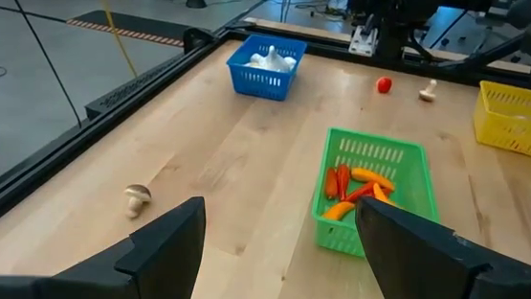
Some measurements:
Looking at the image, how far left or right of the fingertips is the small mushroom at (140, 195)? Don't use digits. Thirteen centimetres to the left.
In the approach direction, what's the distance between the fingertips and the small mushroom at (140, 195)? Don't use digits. Twenty centimetres.
